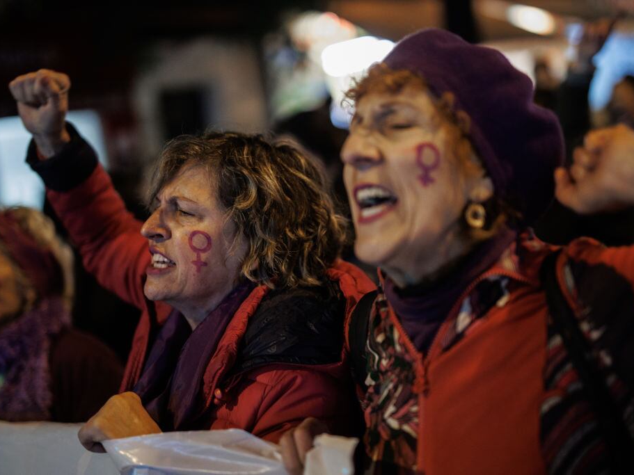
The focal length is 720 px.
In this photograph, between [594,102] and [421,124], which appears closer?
[421,124]

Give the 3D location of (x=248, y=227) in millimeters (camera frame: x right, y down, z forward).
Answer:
(-218, -33, 2284)

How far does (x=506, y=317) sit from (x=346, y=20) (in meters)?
9.41

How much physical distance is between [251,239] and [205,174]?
25 cm

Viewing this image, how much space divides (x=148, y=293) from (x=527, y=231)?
114cm

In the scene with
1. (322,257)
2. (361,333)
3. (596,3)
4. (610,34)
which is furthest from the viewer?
(596,3)

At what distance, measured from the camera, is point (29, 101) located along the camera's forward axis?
261 cm

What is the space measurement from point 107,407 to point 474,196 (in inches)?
46.1

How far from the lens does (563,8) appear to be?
11.2 m

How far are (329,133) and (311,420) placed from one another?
247 centimetres

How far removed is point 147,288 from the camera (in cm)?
220

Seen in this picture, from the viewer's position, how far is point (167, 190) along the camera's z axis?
89.8 inches

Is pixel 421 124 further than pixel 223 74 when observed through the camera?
No

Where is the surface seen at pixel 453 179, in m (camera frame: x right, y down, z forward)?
(0.30, -0.13, 1.58)

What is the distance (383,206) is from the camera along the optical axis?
161 centimetres

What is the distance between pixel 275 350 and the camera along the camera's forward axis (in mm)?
1966

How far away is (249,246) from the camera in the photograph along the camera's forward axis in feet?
7.54

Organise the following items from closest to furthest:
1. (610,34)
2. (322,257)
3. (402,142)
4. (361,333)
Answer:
(402,142)
(361,333)
(322,257)
(610,34)

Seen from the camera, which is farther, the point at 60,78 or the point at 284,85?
the point at 284,85

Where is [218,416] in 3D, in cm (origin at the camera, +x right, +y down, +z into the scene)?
(-28, 51, 203)

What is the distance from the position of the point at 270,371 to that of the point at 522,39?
10.0 meters

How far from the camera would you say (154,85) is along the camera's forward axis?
1249 centimetres

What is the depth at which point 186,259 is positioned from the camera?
7.19 ft
